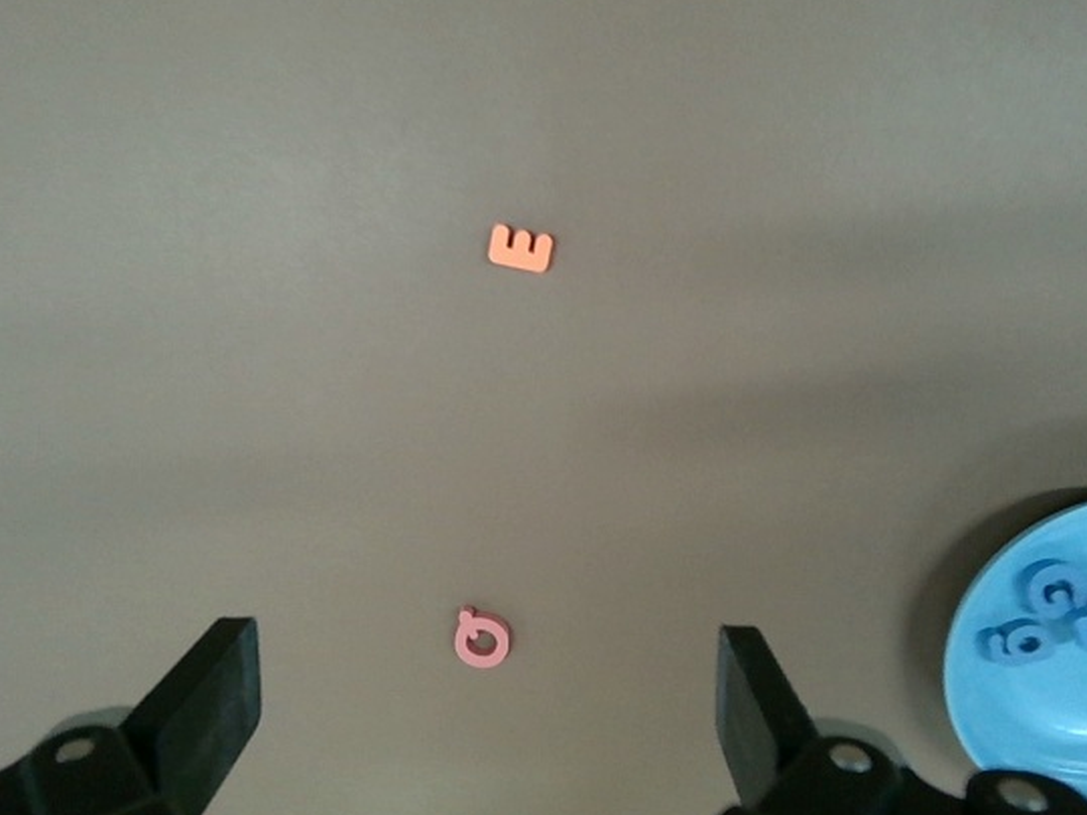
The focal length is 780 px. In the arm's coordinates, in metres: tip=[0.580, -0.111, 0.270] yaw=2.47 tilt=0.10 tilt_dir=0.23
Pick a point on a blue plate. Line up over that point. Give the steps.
Blue plate: pixel (1063, 636)
Spot straight below the gripper: (550, 398)
Offset right in the picture ≈ 0.291 m
Offset up in the picture ≈ -0.138 m
Picture right, in the arm's axes = (cos(yaw), sin(yaw)) = (cos(2.47), sin(2.47)) = (-0.783, 0.622)
Picture up, in the arm's axes = (-sin(yaw), cos(yaw)) = (-0.622, -0.783)
Move = offset right × picture right + offset up × picture up = 0.291 × (-0.783, 0.622) + (-0.138) × (-0.622, -0.783) = (-0.142, 0.289) m
Goal = tip + move = (0.580, -0.111) + (-0.142, 0.289) = (0.438, 0.178) m
Distance to move = √((-0.142)² + 0.289²) = 0.322 m
Lined up to begin with (within 0.02 m)? 0.322 ≥ 0.02, so no
